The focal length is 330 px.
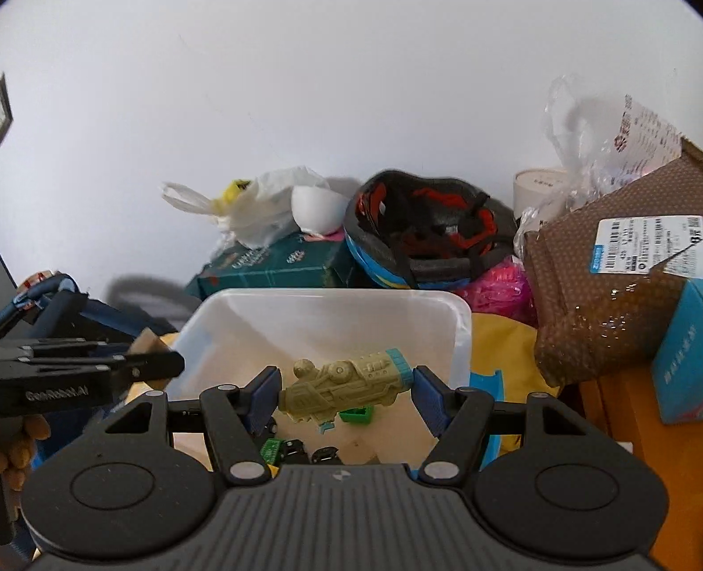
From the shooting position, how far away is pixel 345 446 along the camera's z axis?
1.029ft

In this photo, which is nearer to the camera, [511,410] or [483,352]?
[511,410]

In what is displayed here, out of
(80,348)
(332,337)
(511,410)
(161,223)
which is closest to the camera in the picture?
(511,410)

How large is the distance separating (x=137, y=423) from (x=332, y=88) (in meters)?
0.54

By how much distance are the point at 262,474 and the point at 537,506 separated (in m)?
0.05

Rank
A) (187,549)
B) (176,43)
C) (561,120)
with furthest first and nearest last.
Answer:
(176,43)
(561,120)
(187,549)

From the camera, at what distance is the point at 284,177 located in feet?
1.63

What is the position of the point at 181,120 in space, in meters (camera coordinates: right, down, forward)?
(-0.353, -0.347, 0.560)

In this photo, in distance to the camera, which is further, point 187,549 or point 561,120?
point 561,120

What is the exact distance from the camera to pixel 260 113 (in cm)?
52.4

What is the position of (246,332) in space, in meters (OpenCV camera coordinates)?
(-0.121, 0.054, 0.364)

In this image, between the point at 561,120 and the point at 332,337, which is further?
the point at 561,120

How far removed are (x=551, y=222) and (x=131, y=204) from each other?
0.92m

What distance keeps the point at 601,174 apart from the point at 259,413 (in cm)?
44.8

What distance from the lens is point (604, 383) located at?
21.7 centimetres

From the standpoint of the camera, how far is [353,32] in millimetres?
401

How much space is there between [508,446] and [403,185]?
403 millimetres

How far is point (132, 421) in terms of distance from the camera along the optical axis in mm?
69

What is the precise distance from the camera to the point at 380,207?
0.49 metres

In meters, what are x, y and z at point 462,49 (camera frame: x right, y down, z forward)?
(0.161, -0.348, 0.374)

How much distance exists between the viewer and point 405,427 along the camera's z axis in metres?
0.32

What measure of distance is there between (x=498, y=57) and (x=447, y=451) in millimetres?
516

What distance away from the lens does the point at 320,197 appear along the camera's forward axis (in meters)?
0.49
